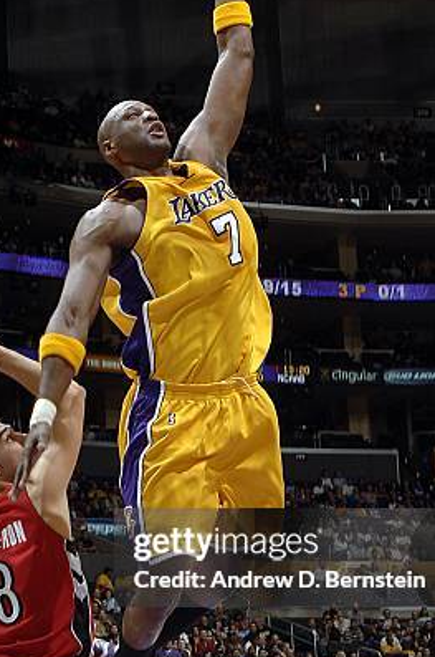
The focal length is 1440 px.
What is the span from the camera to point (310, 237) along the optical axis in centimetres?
3696

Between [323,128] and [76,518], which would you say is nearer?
[76,518]

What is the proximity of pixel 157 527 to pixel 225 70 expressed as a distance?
1631mm

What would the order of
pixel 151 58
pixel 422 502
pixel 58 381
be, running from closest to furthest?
pixel 58 381
pixel 422 502
pixel 151 58

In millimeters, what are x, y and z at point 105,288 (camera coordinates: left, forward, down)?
(356, 4555, -126)

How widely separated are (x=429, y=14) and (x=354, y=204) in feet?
25.5

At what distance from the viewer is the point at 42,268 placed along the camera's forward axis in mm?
31226

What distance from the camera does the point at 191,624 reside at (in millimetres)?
4643

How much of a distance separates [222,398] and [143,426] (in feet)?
0.89

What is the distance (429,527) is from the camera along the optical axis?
24.5m

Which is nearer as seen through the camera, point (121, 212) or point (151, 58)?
point (121, 212)

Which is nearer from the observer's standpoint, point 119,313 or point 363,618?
point 119,313

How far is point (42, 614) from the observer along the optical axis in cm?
502

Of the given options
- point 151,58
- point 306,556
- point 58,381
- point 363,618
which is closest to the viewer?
point 58,381

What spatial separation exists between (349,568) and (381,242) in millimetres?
27154

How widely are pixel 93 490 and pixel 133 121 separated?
23624 millimetres

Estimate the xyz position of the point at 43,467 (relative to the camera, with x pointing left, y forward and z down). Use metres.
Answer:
(0.56, 4.58, 0.44)

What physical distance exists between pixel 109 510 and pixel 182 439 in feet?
75.2

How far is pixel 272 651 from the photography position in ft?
64.5

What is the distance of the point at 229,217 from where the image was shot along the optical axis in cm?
466

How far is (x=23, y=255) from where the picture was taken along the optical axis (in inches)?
1225

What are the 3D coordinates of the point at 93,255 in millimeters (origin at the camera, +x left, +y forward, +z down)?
(377, 4367, -221)

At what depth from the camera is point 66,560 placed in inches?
199
